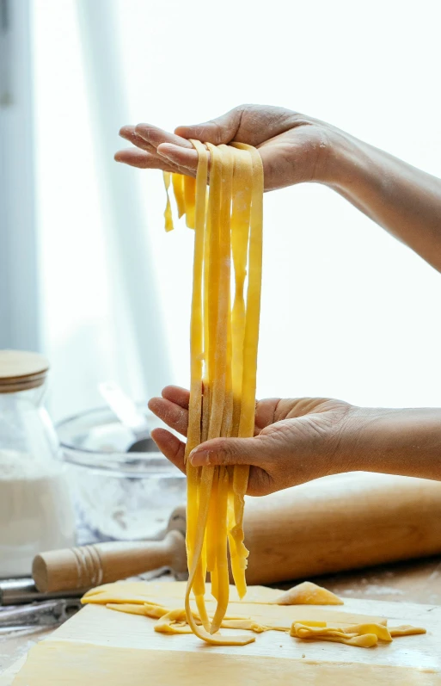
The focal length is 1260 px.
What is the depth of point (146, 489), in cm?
106.9
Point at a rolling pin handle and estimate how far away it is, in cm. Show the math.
Pixel: (106, 563)
Opposite edges: (32, 573), (183, 549)
Size in the image = sqrt((183 - 32)**2 + (573 - 549)**2) = 153 px
Physical size ~ 12.0 cm
Distance from the camera = focal length * physical size / size in the image = 1260 * 12.0 / 153 = 98.8 cm
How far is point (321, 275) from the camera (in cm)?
135.4
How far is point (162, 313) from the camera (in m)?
1.445
